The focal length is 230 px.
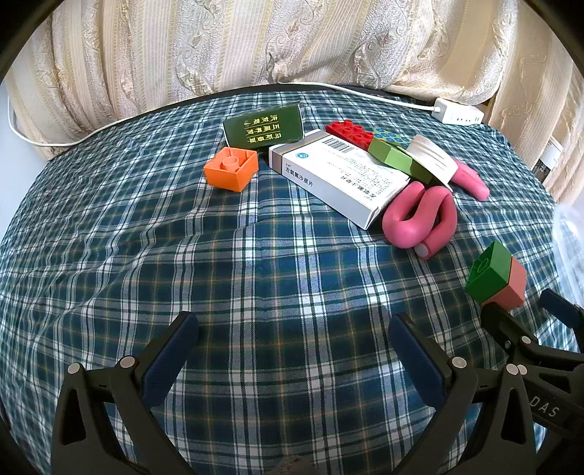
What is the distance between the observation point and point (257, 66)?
299 millimetres

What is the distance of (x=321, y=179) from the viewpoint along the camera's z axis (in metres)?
0.16

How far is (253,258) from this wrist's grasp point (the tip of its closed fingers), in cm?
3.9

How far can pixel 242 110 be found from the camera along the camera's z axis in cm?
27.1

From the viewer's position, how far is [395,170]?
6.45 inches

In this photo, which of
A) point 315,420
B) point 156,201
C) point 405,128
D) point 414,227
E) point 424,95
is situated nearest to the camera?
point 315,420

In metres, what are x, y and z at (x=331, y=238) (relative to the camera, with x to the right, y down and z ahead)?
(0.026, -0.007, 0.149)

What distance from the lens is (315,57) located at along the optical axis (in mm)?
288

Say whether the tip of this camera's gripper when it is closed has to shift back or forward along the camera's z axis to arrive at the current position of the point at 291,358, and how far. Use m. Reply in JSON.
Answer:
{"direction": "back", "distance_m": 0.023}

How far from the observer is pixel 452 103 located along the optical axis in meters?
0.28

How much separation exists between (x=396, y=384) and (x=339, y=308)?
5.7cm

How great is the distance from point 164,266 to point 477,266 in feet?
0.73

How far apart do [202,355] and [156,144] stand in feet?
0.85

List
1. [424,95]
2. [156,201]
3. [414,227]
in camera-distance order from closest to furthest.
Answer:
[414,227], [156,201], [424,95]

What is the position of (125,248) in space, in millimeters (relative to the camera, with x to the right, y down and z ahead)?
(-131, 0, 140)

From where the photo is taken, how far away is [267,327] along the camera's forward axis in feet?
0.38

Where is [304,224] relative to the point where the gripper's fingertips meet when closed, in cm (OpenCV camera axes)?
(0.8, -5.1, 2.4)

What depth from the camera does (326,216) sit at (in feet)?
0.53

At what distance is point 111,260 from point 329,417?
18.3 centimetres

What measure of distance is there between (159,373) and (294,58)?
0.45 m

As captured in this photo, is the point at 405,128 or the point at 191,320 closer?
the point at 191,320

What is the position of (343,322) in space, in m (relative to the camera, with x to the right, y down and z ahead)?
(0.028, 0.041, 0.119)

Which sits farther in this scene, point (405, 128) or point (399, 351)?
point (405, 128)

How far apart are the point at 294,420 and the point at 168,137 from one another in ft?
1.03

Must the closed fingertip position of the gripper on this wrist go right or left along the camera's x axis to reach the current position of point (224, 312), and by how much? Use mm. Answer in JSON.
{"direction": "left", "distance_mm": 38}

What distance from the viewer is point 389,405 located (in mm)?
92
